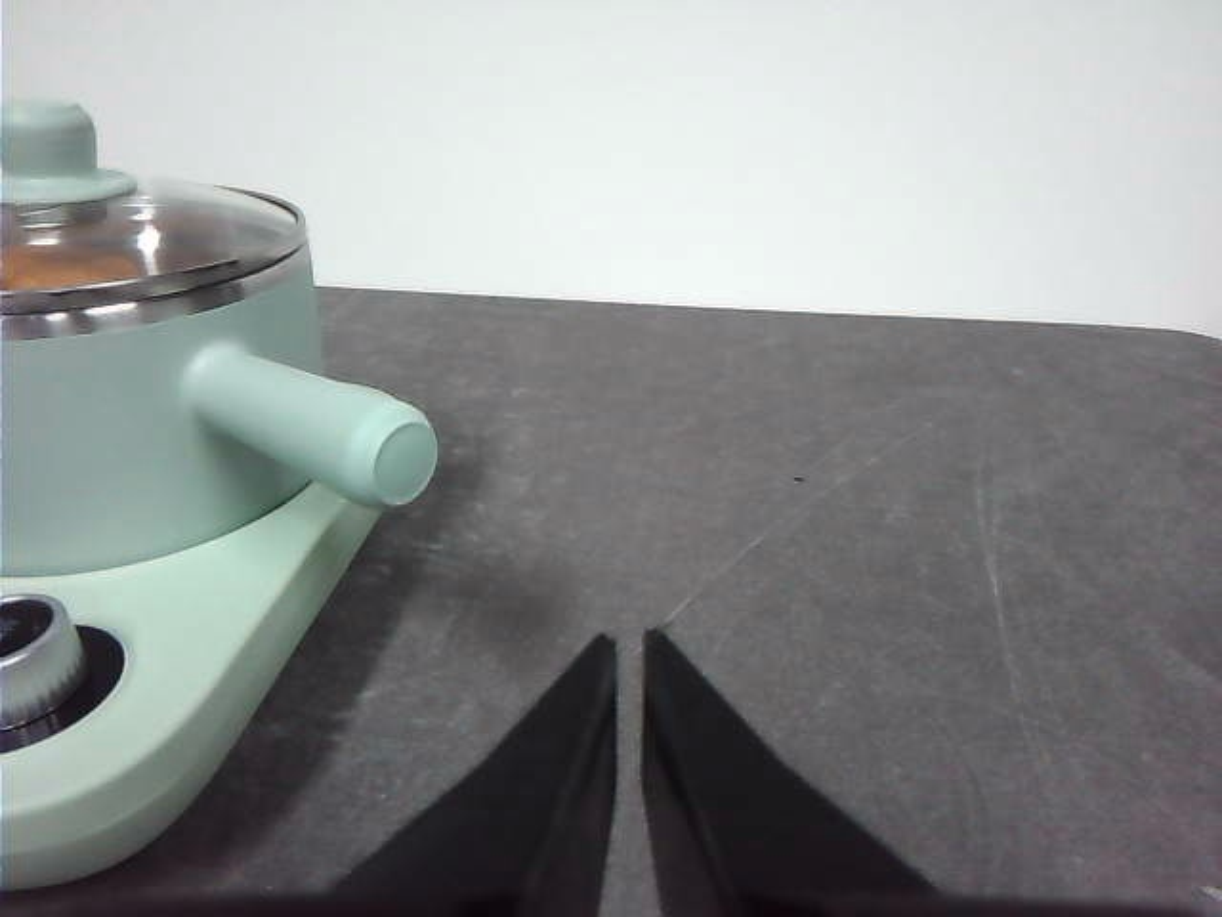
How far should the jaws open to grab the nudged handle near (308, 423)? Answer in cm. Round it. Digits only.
3

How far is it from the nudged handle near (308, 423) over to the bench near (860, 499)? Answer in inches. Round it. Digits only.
12

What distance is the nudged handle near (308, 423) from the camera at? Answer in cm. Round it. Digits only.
24

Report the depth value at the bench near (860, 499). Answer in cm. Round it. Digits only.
44

